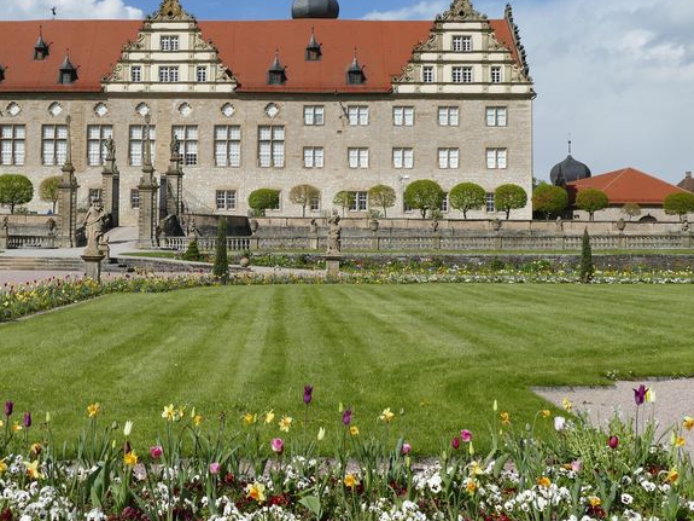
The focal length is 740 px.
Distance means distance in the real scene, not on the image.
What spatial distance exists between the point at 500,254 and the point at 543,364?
24387 millimetres

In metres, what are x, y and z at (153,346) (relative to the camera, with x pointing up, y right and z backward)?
(-1.23, -2.77, -10.37)

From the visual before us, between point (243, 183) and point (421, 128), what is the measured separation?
1337 cm

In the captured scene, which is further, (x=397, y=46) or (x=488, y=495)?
(x=397, y=46)

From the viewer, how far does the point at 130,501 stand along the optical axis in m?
4.43

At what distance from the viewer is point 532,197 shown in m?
54.4

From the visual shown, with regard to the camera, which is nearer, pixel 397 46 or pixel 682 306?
pixel 682 306

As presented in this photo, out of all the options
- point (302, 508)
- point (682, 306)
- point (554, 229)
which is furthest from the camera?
point (554, 229)

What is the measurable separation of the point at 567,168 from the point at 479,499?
78179 millimetres

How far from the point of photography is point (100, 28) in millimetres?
55365

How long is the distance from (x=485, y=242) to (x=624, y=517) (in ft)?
109

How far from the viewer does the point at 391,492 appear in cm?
457

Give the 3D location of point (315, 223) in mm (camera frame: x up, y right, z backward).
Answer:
(2204, -1887, -43157)

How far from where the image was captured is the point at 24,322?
12743mm

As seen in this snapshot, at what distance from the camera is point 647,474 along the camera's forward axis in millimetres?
4950

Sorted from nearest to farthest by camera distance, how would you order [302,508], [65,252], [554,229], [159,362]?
1. [302,508]
2. [159,362]
3. [65,252]
4. [554,229]

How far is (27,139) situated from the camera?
51.4 metres

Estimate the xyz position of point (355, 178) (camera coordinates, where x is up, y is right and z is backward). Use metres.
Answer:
(5.95, 0.53, -53.53)

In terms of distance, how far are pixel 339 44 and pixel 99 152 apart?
19921mm

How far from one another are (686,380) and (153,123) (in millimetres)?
47939

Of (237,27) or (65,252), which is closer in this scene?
(65,252)

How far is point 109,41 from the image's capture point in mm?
54548

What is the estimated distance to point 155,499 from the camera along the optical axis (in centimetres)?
432
